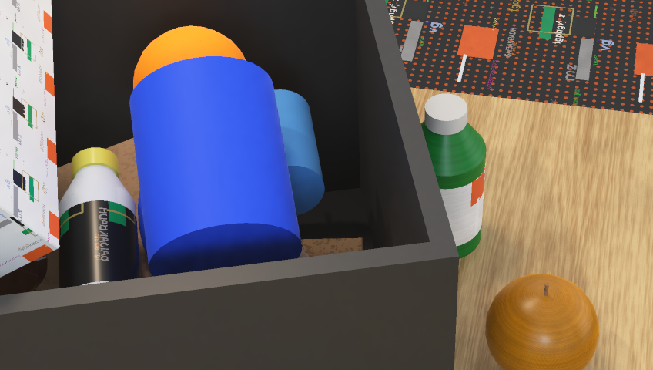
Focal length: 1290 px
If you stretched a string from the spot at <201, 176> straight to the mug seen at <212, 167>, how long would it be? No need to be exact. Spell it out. Eight millimetres
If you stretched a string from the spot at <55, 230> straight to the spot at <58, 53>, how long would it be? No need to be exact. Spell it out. Two hundred forty-three millimetres
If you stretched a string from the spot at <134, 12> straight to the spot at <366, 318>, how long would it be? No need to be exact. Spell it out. Three hundred ten millimetres
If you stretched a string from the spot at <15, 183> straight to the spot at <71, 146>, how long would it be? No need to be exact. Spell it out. Two hundred eighty-seven millimetres
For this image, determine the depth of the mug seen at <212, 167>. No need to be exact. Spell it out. Seven hundred fifteen millimetres
